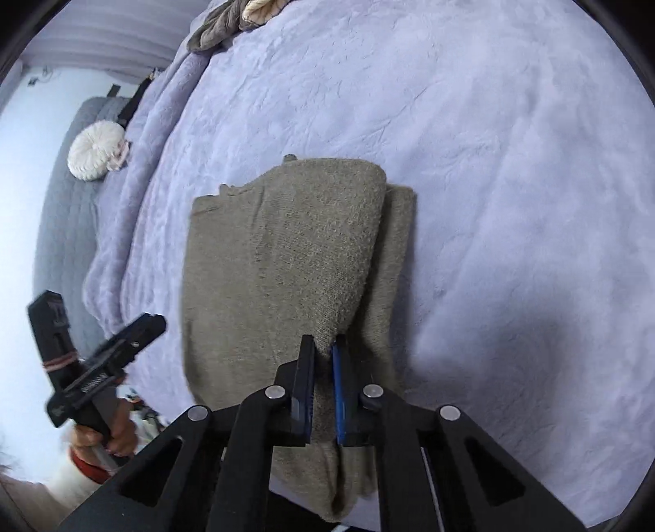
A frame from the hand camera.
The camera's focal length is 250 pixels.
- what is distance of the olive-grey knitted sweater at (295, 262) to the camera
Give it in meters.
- 0.146m
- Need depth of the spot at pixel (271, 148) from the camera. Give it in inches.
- 9.2in
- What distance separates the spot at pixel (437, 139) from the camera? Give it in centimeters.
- 13.7cm
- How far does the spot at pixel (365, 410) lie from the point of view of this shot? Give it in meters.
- 0.073m
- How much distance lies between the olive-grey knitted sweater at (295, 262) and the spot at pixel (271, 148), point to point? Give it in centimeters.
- 15.7cm
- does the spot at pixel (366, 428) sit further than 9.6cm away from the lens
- No
